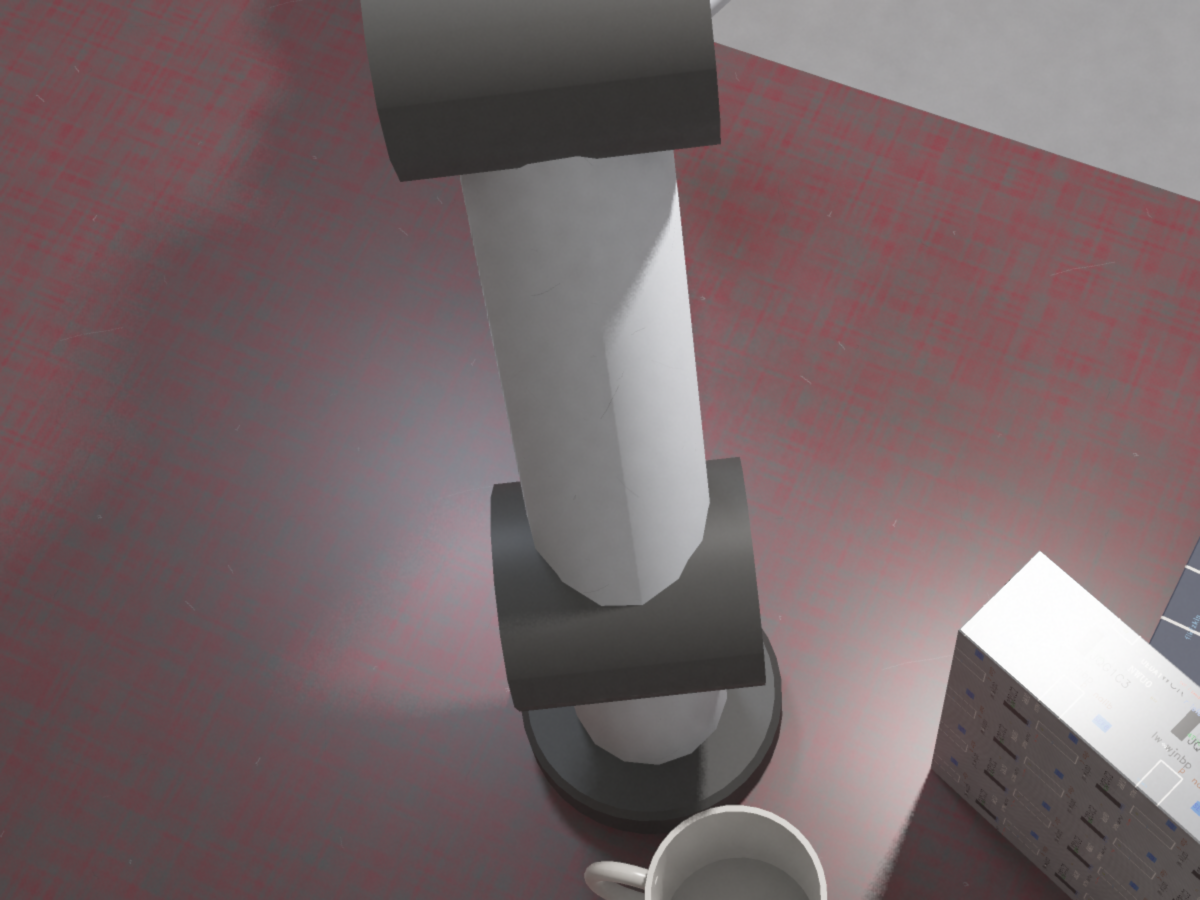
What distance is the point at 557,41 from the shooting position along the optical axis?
2.339 feet

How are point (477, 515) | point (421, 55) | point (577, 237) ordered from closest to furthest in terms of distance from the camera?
point (421, 55) → point (577, 237) → point (477, 515)

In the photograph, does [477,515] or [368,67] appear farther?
[368,67]

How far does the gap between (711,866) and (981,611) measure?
0.854 ft

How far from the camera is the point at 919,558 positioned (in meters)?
1.196

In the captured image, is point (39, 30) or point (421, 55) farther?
point (39, 30)

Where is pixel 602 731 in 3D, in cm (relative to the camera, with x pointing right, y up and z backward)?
(0.1, -14.8, -109.4)

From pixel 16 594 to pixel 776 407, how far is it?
1.526 ft

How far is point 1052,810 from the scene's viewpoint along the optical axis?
102.4 centimetres

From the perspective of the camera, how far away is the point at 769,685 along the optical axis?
1.135m

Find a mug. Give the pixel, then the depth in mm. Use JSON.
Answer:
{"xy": [720, 862], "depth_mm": 1127}

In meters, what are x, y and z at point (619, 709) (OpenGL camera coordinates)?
(0.010, -0.130, -1.041)

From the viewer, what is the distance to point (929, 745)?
1.149 m

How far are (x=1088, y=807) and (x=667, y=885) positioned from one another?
0.764 ft

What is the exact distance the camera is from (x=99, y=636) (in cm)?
121.9

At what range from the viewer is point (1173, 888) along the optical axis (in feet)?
3.161

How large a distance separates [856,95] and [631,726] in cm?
48.0

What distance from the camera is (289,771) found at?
117.4 centimetres
